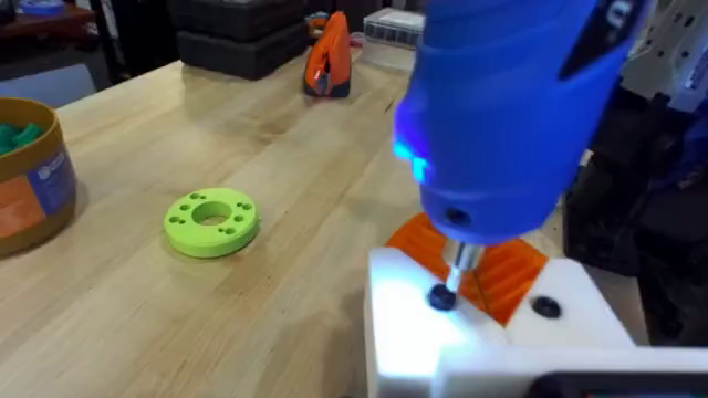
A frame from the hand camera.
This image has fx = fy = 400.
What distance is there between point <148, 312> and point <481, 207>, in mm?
303mm
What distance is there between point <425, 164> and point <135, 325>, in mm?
305mm
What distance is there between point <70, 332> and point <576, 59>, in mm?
365mm
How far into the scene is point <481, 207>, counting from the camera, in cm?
11.7cm
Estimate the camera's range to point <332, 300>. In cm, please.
35.0cm
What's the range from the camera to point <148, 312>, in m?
0.326m
